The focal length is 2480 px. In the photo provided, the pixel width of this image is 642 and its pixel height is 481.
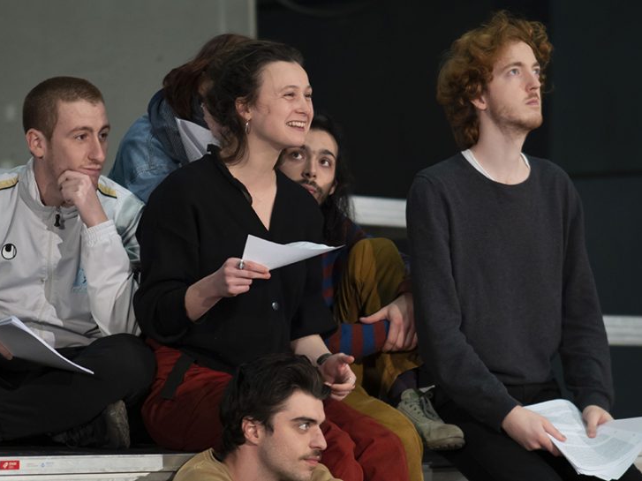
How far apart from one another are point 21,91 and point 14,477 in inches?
187

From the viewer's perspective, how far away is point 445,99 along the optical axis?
6220mm

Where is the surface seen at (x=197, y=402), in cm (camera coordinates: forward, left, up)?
(514, 26, -34)

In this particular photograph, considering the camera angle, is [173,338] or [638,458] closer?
[173,338]

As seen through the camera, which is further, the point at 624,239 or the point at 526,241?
the point at 624,239

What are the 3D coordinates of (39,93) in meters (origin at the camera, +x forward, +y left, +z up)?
(5.78, 0.66, 0.34)

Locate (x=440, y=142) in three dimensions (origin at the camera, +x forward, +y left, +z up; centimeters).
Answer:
(1433, -69, 57)

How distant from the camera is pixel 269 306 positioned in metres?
5.44

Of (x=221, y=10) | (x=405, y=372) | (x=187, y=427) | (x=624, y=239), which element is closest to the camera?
(x=187, y=427)

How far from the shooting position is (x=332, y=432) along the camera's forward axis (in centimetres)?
514

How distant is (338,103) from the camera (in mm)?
15132

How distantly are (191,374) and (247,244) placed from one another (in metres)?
0.63

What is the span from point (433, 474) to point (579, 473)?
460 millimetres

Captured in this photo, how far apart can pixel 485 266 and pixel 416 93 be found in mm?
8717

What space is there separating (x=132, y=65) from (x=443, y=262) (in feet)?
13.5

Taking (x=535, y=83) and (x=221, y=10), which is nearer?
(x=535, y=83)

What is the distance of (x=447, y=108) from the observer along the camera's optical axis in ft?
20.6

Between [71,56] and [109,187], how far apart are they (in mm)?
3532

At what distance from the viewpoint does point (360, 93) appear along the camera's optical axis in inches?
590

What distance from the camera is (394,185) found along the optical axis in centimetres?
1473

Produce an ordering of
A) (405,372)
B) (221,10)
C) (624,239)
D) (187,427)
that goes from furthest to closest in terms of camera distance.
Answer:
(624,239), (221,10), (405,372), (187,427)

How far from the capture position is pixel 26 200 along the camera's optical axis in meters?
5.73

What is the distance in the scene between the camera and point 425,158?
14456 millimetres
